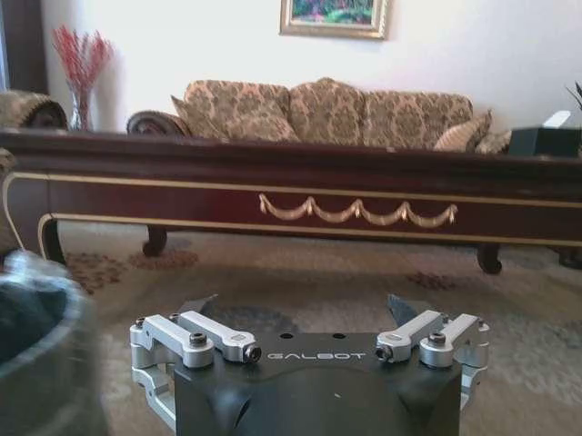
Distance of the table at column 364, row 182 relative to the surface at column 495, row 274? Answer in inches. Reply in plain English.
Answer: The straight-line distance between the surface at column 495, row 274 and the table at column 364, row 182 is 43.7 inches.
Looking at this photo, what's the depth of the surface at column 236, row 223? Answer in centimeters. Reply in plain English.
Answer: Relative to the camera, the surface at column 236, row 223 sits at a depth of 83.1 centimeters.
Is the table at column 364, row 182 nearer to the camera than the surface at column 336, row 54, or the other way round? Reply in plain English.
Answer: The surface at column 336, row 54 and the table at column 364, row 182 differ in depth, and the closer of them is the table at column 364, row 182.
